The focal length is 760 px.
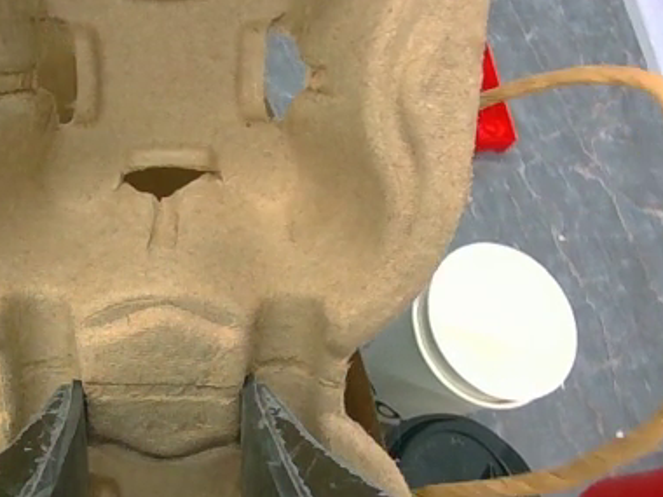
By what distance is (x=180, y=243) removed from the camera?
0.15 meters

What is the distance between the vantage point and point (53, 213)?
147 millimetres

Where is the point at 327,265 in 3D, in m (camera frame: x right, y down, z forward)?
(-0.001, 0.003, 0.145)

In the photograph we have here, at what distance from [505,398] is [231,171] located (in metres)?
0.28

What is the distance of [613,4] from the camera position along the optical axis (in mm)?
804

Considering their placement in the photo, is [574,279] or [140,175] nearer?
[140,175]

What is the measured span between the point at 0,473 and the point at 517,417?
51.1 centimetres

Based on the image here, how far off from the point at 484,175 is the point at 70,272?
536mm

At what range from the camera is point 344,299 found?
0.460 feet

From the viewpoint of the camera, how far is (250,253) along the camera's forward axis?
149 mm

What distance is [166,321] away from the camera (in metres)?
0.13

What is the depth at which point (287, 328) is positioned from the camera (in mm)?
143

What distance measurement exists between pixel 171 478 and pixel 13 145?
0.240ft

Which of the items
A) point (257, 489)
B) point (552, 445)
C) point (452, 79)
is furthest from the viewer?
point (552, 445)

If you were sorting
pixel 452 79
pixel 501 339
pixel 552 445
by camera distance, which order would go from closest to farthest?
1. pixel 452 79
2. pixel 501 339
3. pixel 552 445

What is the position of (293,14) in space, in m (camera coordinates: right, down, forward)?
(-0.008, -0.045, 0.152)

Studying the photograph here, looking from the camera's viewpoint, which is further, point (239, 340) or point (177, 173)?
point (177, 173)

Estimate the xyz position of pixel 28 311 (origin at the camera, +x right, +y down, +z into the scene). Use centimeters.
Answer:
(-5.6, 1.1, 13.4)

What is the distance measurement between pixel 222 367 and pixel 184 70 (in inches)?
2.48

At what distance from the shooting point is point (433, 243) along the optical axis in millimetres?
137

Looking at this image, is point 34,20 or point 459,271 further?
point 459,271

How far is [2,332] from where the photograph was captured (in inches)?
5.14

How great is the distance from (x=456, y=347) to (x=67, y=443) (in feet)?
1.06
